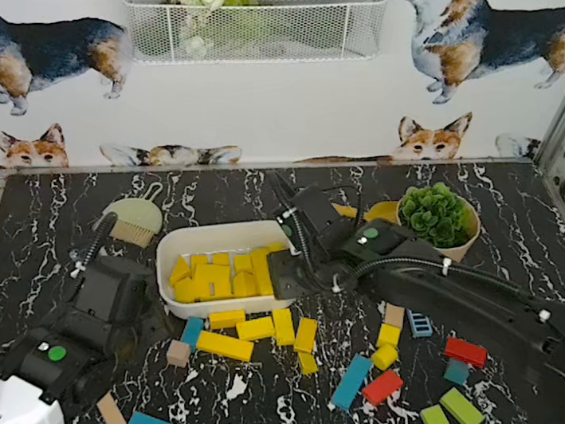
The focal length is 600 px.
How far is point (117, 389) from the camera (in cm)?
93.5
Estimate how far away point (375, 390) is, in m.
0.93
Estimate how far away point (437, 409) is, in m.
0.89
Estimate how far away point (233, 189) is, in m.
1.21
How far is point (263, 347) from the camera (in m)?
0.98
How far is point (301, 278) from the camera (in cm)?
76.5
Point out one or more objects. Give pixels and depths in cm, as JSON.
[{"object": "teal slanted block", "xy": [350, 381], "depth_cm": 92.9}, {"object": "red block", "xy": [378, 391], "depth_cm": 92.5}]
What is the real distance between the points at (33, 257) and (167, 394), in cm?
38.2
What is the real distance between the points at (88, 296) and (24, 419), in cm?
13.4
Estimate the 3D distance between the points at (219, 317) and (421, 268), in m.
0.47
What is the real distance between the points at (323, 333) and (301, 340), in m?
0.05
